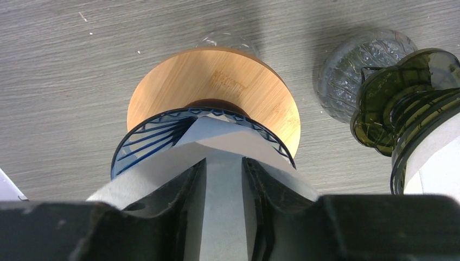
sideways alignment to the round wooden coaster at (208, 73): Left: 0.9 cm
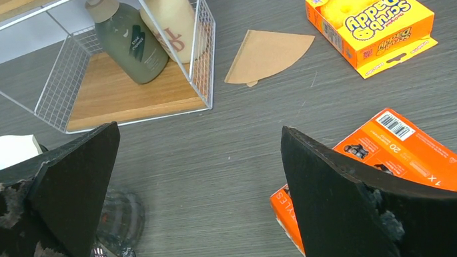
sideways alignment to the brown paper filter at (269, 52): Right: 11.0 cm
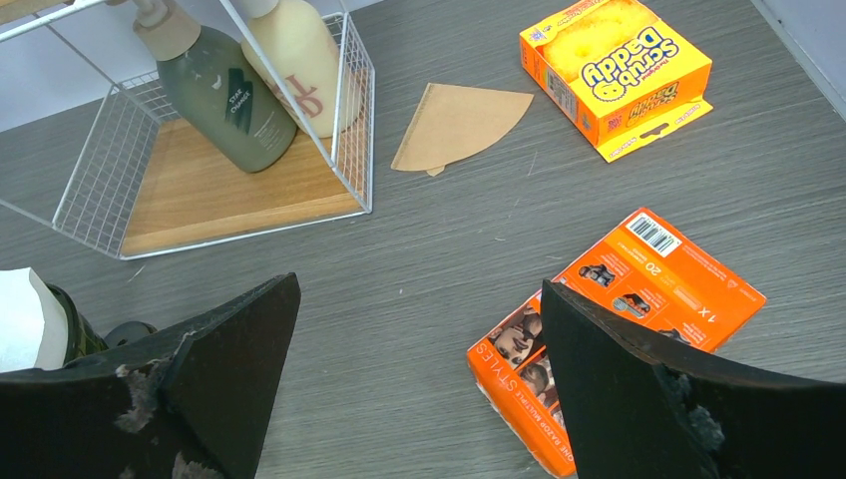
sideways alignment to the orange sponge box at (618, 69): Right: 16.6 cm
